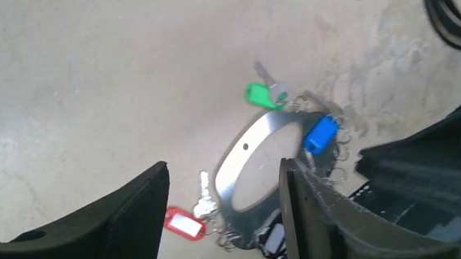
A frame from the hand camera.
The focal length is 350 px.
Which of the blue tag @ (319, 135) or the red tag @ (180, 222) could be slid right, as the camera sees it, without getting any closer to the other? The blue tag
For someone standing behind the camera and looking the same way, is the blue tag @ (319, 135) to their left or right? Right
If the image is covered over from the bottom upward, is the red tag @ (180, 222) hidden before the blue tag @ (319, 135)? Yes
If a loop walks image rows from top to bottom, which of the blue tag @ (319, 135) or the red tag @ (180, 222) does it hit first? The blue tag
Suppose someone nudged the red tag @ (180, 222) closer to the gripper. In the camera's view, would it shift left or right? Right
